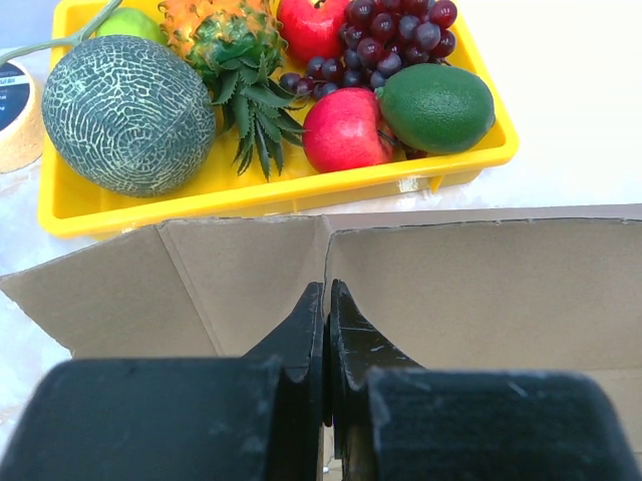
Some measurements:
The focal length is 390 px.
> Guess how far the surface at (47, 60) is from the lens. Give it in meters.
0.412 m, roughly.
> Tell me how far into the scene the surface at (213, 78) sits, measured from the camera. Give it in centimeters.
Looks like 33.2 cm.
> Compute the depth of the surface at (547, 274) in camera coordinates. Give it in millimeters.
About 193 mm.
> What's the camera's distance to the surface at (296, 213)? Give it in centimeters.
I'd say 32.8 cm.
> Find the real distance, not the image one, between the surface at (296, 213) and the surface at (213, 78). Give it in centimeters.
Around 13.6 cm, point to point.
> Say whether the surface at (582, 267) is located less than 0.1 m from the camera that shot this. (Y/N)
N.
